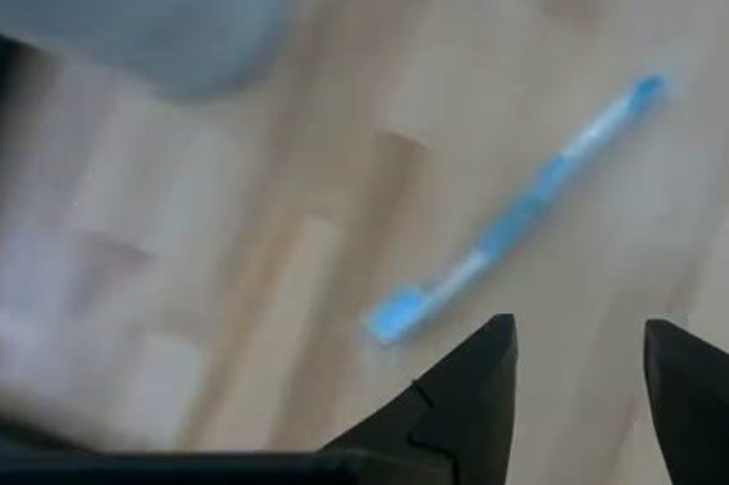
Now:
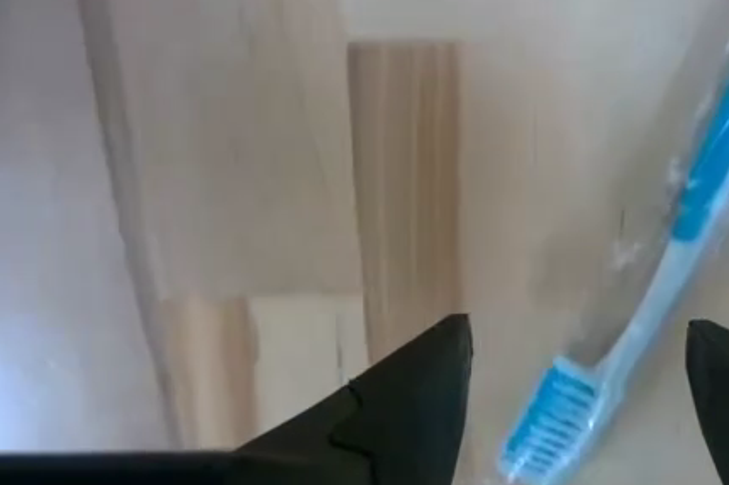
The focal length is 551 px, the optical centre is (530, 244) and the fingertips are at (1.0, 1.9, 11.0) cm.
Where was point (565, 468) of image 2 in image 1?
[400, 329]
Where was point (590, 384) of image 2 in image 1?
[426, 297]
